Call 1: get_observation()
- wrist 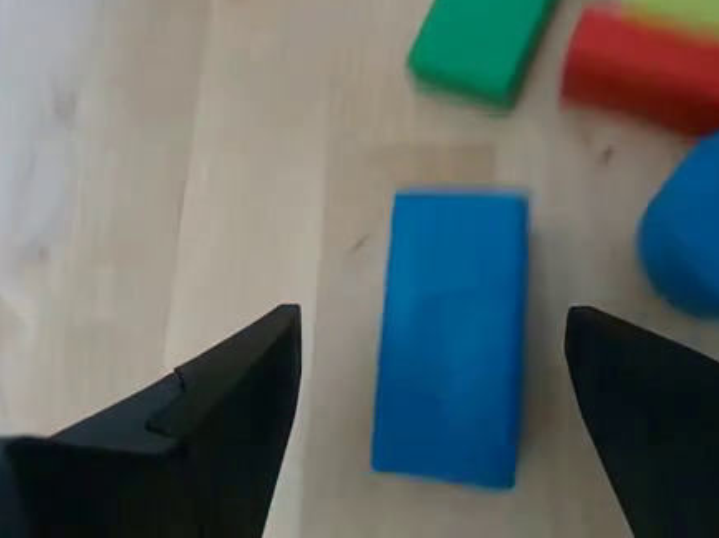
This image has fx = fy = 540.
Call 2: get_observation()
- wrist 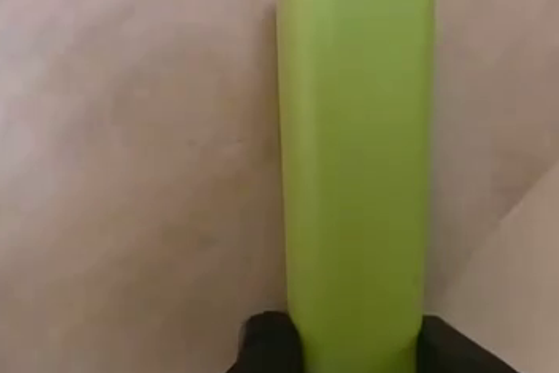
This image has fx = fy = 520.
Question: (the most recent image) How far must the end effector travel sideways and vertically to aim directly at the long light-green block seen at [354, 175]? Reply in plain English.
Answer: 0 mm to the right and 40 mm up in the tool frame.

